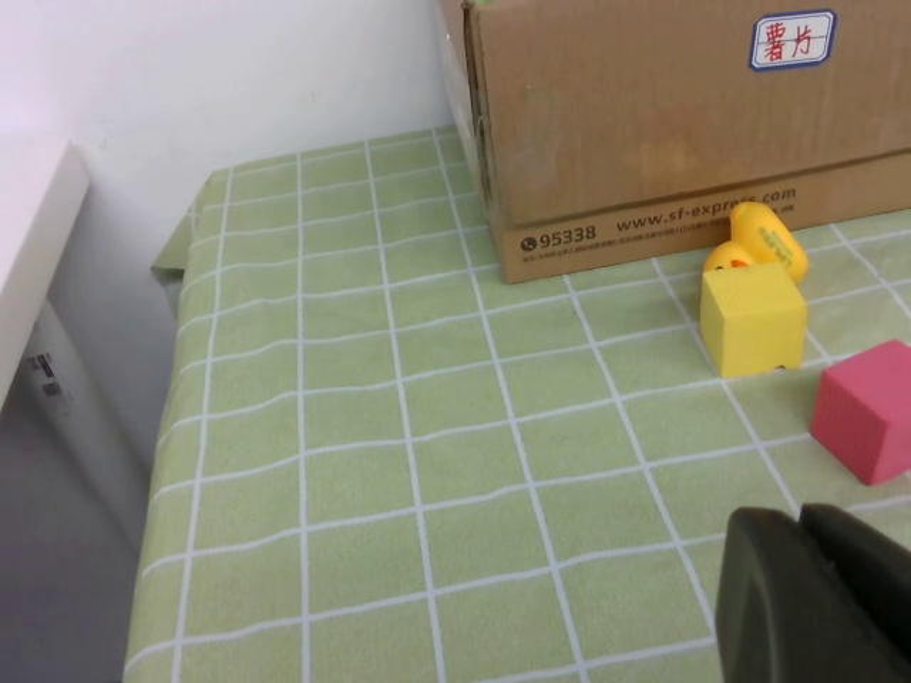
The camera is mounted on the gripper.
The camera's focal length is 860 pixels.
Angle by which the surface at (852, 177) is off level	85°
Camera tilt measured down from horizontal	41°
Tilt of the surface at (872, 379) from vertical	89°
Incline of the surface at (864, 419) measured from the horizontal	87°
